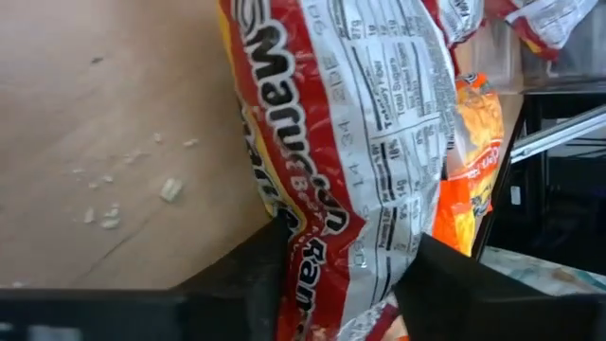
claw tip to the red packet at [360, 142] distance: 4.8 centimeters
